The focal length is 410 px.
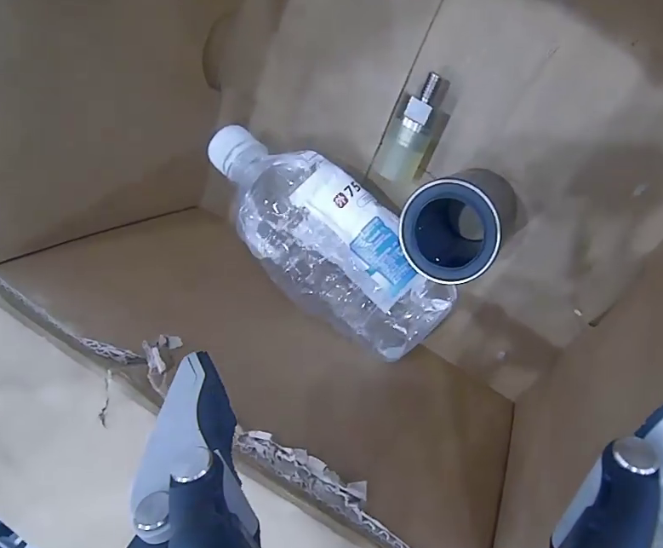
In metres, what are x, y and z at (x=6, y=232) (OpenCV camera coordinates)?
(-0.159, -0.019, 0.225)

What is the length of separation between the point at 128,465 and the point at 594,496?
0.666 feet

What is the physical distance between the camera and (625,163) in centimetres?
20.6

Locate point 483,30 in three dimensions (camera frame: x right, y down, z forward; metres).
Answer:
(0.081, -0.132, 0.220)

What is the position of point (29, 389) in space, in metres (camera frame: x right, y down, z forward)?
(-0.146, 0.057, 0.216)

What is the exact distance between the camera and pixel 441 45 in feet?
0.766

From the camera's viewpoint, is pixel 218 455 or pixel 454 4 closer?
pixel 218 455

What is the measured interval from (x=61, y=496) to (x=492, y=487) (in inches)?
8.99

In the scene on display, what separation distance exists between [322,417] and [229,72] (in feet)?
0.785

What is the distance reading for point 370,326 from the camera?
0.270m

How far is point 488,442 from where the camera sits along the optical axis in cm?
25.1

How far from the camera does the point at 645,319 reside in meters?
0.189

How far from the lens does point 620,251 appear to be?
22.1cm

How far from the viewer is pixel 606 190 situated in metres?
0.215

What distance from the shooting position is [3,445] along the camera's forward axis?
22.6 cm

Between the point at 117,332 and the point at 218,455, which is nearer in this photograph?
the point at 218,455

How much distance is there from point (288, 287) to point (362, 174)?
0.091m

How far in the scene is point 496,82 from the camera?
0.739 ft

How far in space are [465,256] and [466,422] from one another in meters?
0.119

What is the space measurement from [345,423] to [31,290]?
17.3 centimetres
